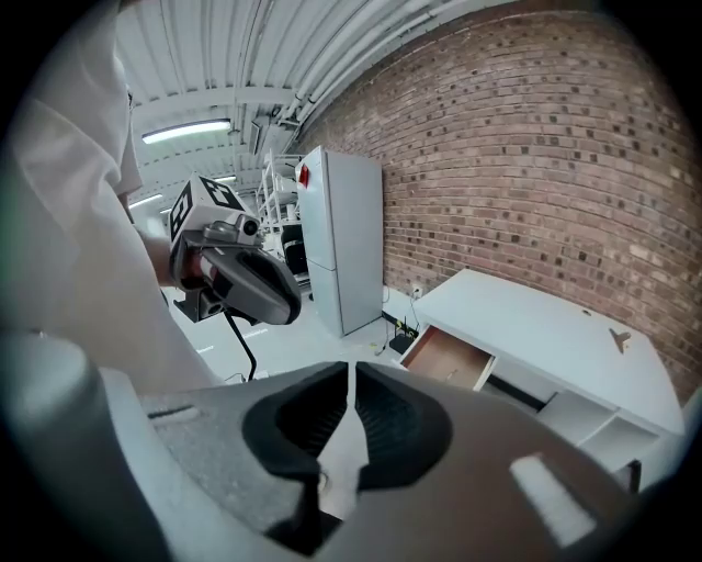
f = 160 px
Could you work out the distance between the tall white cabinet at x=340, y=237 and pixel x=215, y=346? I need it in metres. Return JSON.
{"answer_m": 1.68}
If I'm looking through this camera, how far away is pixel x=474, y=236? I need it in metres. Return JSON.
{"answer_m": 0.87}
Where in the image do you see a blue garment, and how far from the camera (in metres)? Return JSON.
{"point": null, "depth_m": null}
